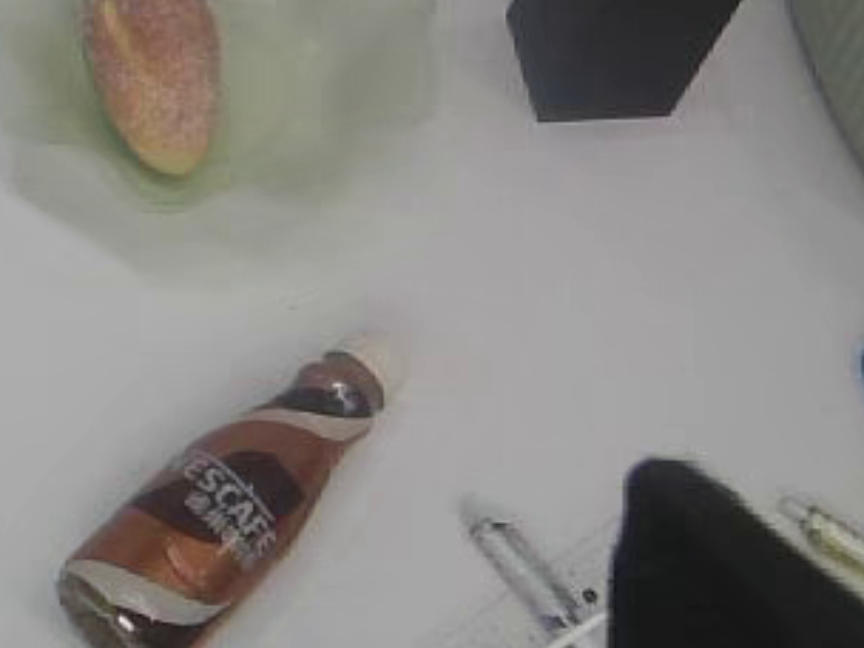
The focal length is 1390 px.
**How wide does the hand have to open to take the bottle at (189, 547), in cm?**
About 5.2 centimetres across.

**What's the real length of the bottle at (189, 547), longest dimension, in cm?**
It's about 16.2 centimetres long.

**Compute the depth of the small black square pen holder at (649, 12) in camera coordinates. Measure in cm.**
I'd say 63.3 centimetres.

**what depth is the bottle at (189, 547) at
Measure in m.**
Looks like 0.504 metres.

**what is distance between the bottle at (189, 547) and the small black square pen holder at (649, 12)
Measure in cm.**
Just about 32.0 centimetres.

